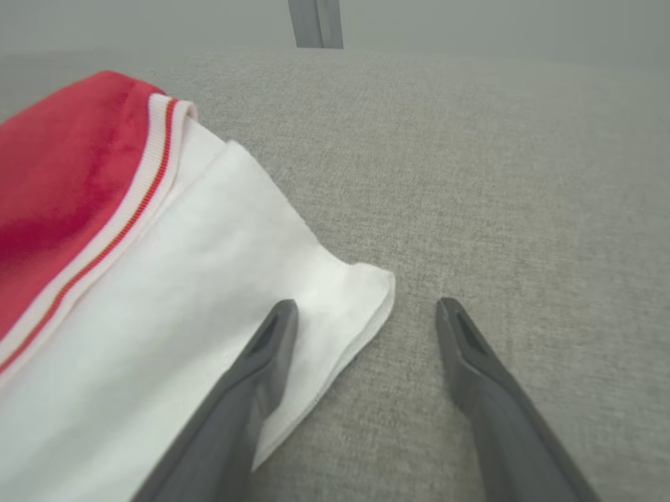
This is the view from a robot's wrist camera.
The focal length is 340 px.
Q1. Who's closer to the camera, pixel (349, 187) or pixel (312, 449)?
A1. Pixel (312, 449)

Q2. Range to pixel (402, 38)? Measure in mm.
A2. 499 millimeters

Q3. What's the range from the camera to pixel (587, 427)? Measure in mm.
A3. 76 millimeters

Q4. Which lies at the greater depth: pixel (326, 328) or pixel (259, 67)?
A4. Pixel (259, 67)

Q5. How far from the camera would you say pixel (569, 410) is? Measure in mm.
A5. 79 millimeters

